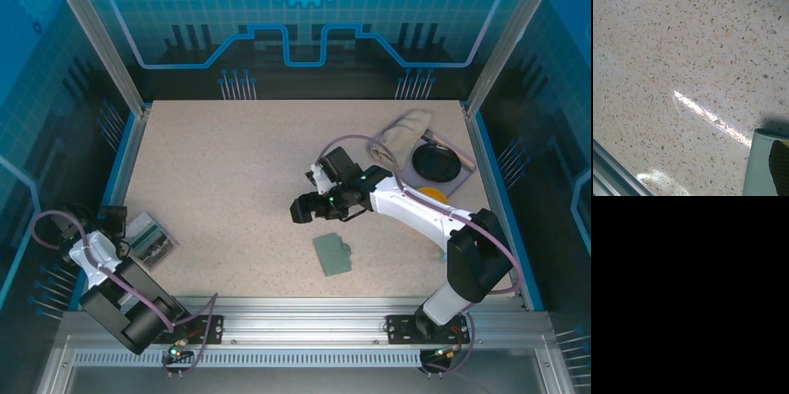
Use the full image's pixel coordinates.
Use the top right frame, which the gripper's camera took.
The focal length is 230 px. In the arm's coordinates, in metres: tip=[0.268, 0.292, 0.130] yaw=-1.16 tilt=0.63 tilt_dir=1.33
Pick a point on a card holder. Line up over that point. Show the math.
Card holder: at (759, 170)
Where the gripper would land: (748, 96)
Error right in the picture: about 0.013 m
Error up in the picture: about -0.057 m
Picture right, in the arm's axes = (cos(yaw), sin(yaw)) = (cos(-1.16), sin(-1.16)) = (0.399, -0.917)
Picture up, in the arm's axes = (-sin(yaw), cos(yaw)) = (0.917, 0.399)
Move = error right * picture right + error up * picture up = 0.013 * (0.399, -0.917) + (-0.057) * (0.917, 0.399) = (-0.047, -0.035) m
New position = tip + move = (0.268, 0.292) + (-0.047, -0.035) = (0.221, 0.257) m
Length of the move = sqrt((-0.047)^2 + (-0.035)^2) = 0.059 m
Lined up before moving (within 0.02 m)? 0.059 >= 0.02, so no
